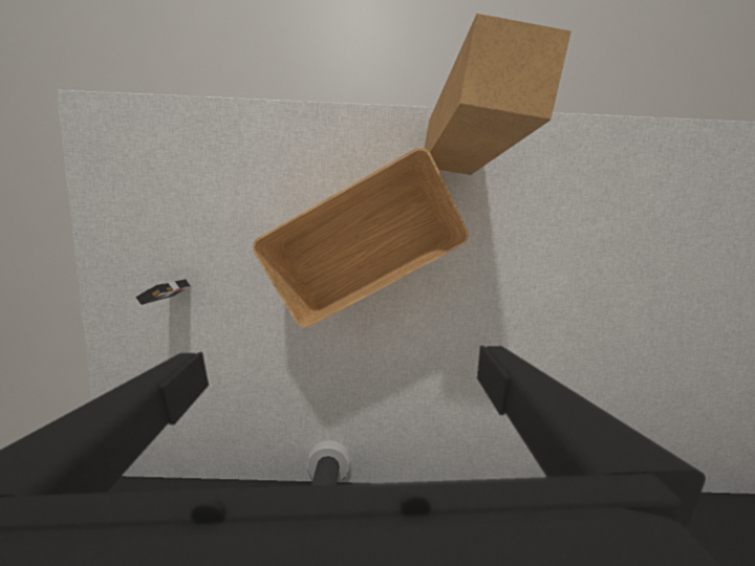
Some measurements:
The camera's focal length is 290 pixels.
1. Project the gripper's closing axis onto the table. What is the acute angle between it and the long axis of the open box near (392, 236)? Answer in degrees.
28
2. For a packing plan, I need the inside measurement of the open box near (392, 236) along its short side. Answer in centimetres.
14
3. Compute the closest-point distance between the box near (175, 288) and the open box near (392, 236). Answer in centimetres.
20
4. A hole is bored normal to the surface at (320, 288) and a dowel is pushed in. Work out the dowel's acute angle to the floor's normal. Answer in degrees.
0
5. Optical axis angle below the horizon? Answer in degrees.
82
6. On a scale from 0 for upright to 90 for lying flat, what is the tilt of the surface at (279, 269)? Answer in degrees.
0
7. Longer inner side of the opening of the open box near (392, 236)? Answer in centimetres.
28
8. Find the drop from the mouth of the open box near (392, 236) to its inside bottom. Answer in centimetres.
13
